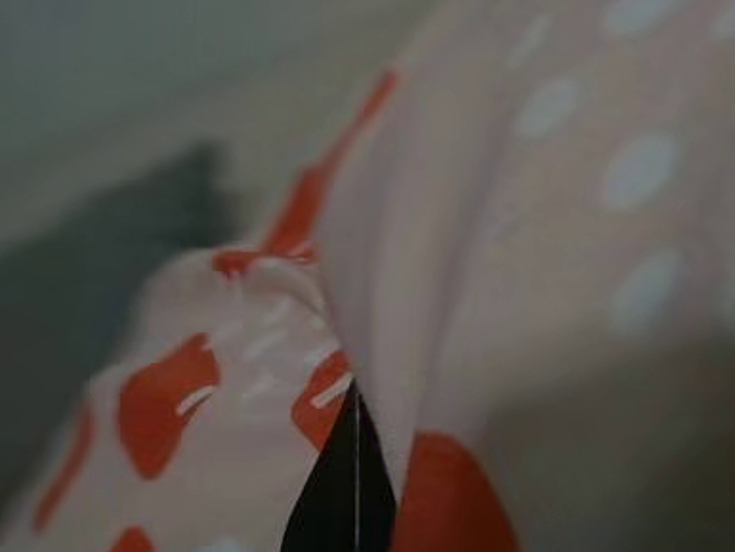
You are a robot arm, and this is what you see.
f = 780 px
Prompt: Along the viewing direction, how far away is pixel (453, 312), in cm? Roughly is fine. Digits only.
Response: 7

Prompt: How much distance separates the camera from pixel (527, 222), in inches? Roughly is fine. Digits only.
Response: 3

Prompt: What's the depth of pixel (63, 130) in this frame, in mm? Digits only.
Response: 959

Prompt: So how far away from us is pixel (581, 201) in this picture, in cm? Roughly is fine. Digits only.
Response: 7

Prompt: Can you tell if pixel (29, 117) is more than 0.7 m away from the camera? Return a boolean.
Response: true

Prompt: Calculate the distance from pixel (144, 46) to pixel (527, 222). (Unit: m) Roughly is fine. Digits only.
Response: 0.88

